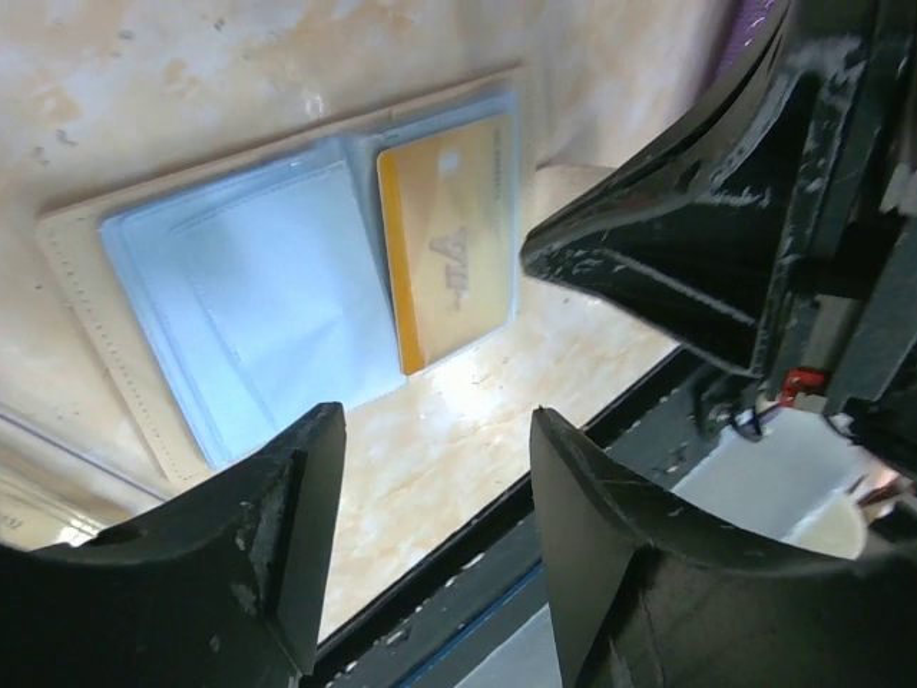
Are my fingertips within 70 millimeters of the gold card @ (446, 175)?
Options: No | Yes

No

